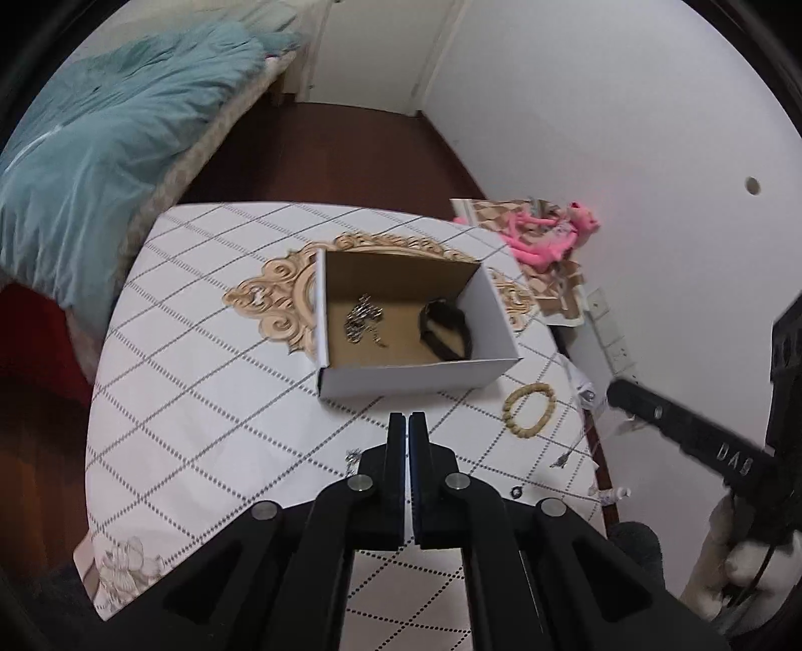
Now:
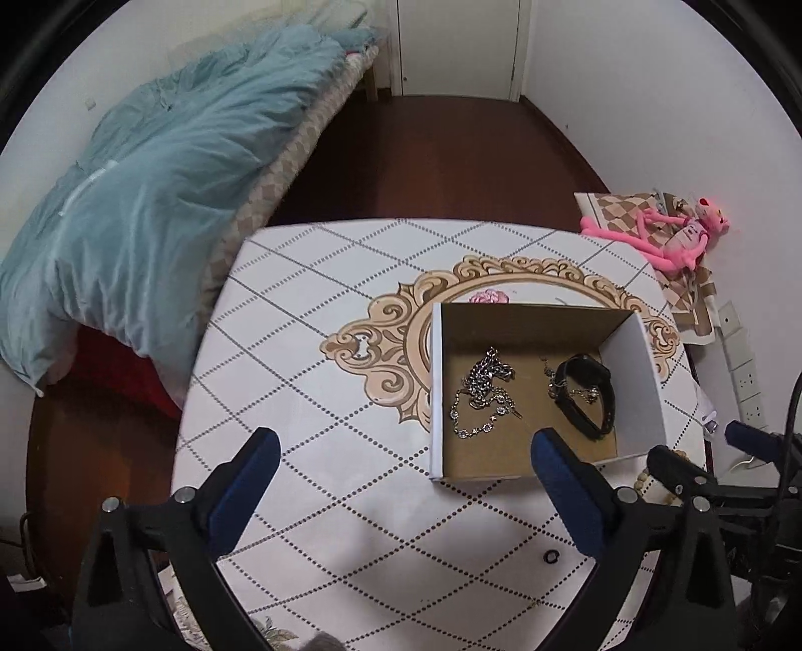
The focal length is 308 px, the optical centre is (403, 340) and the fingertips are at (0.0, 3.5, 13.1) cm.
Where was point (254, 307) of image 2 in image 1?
[165, 269]
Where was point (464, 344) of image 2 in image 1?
[342, 293]
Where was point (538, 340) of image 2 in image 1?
[405, 290]
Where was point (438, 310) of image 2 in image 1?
[322, 259]
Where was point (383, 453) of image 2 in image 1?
[277, 379]
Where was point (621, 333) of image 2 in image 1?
[472, 284]
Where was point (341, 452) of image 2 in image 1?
[241, 381]
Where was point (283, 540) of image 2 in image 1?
[194, 468]
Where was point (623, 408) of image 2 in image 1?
[479, 343]
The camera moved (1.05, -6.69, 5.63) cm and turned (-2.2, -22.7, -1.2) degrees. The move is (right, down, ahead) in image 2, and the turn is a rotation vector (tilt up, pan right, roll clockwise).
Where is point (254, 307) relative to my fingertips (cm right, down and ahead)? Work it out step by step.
In image 1: (165, 269)
Lens distortion: too large to triangulate
Depth ≈ 30.5 cm
Right of the camera ≈ -16.2 cm
Down from the camera ≈ -3.6 cm
From the fingertips = (right, down, depth) - fingertips = (-16.2, -3.6, 30.5) - (0.0, 3.5, 13.1) = (-16.2, -7.1, 17.4) cm
Would the fingertips close on that exact spot? no
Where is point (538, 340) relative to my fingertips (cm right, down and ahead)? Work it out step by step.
In image 1: (405, 290)
Lens distortion: small
With the camera's turn undone = (405, 290) rotated by (2.2, 22.7, 1.2) degrees = (536, 274)
Parallax in y = 274 - 340 = -66 px
Pixels from centre = 274 - 340 = -66 px
Depth = (focal length × move down - pixels from centre × move ahead) / parallax = (308 × (-6.69) - (-66) × 5.63) / (-66) = (-2060.52 - (-371.58)) / (-66) = -1688.94 / (-66) = 25.6 cm
Right of the camera ≈ 12.0 cm
Down from the camera ≈ 0.0 cm
From the fingertips = (right, down, depth) - fingertips = (12.0, 0.0, 25.6) - (0.0, 3.5, 13.1) = (12.0, -3.5, 12.5) cm
Would the fingertips close on that exact spot? no
